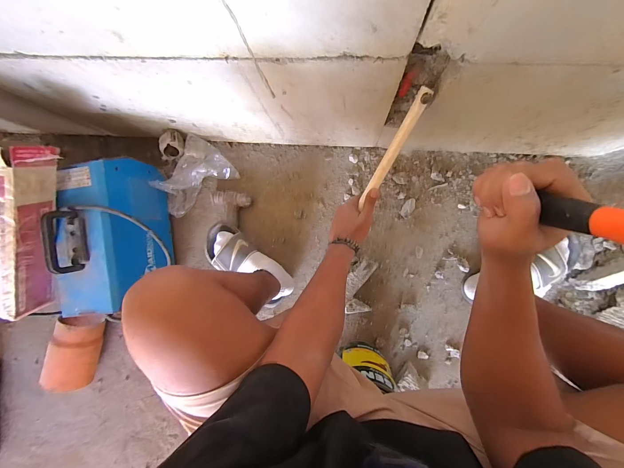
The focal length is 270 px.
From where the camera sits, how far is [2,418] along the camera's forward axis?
773 mm

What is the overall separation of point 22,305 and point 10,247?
127 millimetres

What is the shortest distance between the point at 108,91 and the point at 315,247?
0.542m

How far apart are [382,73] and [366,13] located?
11.1cm

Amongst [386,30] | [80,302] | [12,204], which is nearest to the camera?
[386,30]

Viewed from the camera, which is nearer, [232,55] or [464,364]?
[464,364]

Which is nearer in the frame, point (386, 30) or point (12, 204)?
point (386, 30)

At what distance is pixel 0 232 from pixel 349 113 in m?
0.648

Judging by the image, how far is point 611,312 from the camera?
2.097ft

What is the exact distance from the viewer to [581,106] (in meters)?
0.435

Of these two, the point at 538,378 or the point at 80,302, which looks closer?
the point at 538,378

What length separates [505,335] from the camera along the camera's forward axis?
0.946 ft

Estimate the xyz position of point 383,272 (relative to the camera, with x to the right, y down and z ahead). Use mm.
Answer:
(185, 100, 710)

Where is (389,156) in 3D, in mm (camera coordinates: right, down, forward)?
(136, -138, 484)

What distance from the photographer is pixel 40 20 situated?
33.9cm

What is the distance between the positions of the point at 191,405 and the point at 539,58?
578mm

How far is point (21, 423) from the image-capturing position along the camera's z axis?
2.528 ft

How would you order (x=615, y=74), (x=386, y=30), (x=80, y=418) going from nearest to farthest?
(x=386, y=30)
(x=615, y=74)
(x=80, y=418)

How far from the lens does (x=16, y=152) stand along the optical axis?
45.1cm

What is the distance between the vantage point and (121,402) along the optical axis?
773mm

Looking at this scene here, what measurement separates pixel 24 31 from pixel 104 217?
1.030 feet

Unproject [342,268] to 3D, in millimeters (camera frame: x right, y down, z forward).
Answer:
(51, 58, 459)

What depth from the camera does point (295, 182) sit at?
74.0cm
